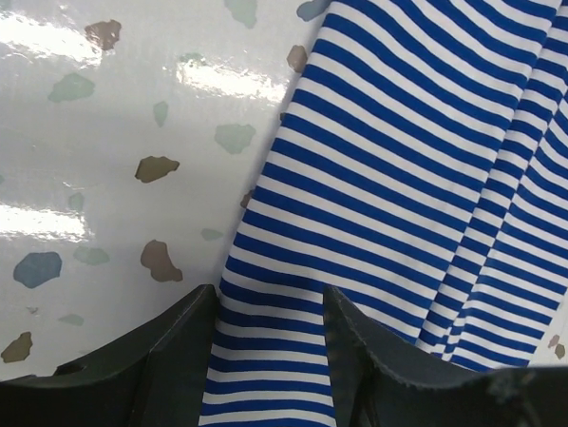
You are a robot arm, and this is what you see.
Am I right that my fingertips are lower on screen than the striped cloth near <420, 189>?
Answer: Yes.
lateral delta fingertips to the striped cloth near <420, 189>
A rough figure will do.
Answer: 7 cm right, roughly.
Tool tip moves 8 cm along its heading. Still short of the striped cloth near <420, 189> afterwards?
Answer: No.
